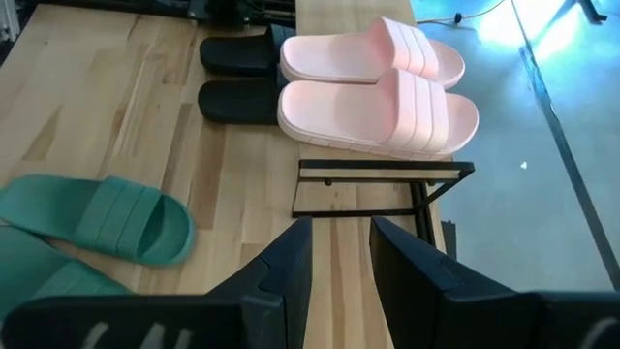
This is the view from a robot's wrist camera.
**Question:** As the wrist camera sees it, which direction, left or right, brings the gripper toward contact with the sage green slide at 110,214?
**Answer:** Left

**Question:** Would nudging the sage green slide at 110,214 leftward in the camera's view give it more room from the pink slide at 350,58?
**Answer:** Yes

